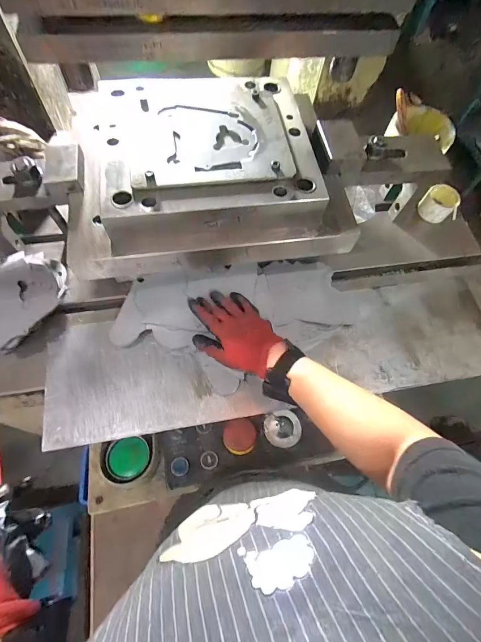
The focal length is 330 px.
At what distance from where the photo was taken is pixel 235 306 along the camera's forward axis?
518mm

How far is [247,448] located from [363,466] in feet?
0.845

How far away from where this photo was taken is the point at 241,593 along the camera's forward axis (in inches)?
8.38

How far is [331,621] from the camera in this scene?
187 mm

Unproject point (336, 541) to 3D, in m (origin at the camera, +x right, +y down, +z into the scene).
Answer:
(0.065, 0.148, 0.222)

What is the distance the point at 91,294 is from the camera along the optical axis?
0.603 meters

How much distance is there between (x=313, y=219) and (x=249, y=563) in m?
0.431

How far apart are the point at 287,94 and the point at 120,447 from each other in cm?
65.9

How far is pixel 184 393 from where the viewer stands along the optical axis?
546mm

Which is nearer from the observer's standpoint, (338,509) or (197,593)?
(197,593)

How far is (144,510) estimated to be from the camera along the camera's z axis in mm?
1185

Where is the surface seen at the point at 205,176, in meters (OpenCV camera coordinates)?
(-0.050, -0.207, 0.473)

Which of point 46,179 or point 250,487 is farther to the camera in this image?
point 46,179

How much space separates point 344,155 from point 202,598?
59.4 cm

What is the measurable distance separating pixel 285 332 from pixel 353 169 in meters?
0.295

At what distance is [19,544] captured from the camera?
0.360 m

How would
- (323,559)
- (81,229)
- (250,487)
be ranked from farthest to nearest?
(81,229)
(250,487)
(323,559)

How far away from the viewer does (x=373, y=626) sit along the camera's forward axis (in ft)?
0.585

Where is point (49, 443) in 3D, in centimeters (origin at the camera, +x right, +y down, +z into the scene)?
(-29.2, 18.7, 50.4)

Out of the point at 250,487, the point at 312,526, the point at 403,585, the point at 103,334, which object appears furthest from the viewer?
the point at 103,334

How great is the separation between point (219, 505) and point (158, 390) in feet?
0.776

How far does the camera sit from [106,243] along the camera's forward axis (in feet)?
1.606

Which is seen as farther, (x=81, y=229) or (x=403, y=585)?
(x=81, y=229)
